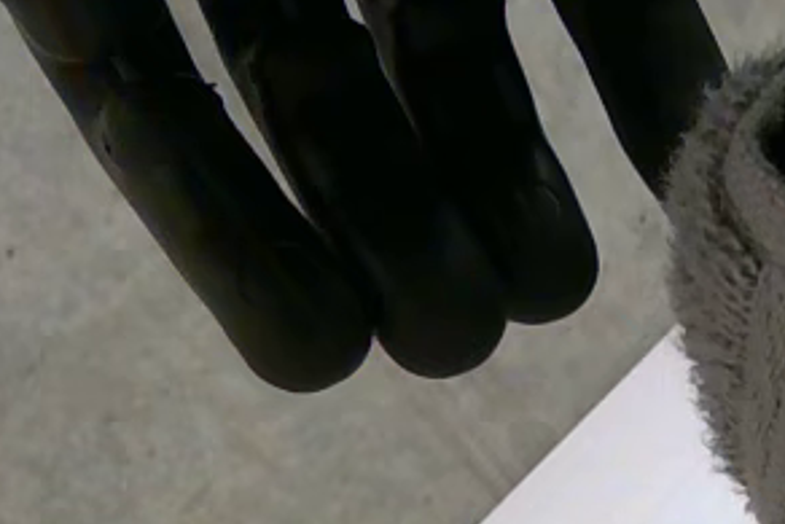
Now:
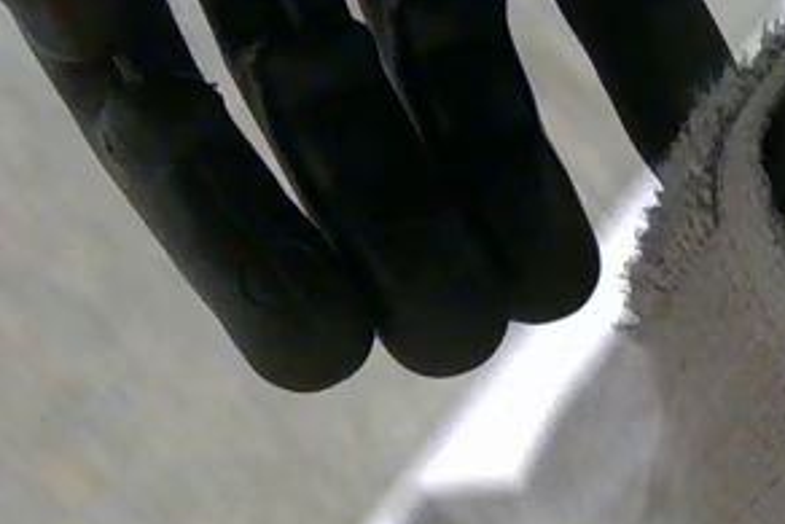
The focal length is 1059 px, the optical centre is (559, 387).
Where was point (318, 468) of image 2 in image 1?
out of view
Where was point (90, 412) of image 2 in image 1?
out of view
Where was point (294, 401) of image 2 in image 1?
out of view
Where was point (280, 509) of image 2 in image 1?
out of view
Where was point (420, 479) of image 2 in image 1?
out of view
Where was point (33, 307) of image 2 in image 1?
out of view
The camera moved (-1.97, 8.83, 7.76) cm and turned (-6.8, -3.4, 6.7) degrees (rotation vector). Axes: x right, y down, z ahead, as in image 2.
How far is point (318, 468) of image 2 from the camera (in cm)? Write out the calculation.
Match in image 1: out of view, so can't triangulate
Depth ≈ 60.6 cm
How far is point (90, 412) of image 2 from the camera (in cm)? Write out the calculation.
Match in image 1: out of view, so can't triangulate
Depth ≈ 55.0 cm
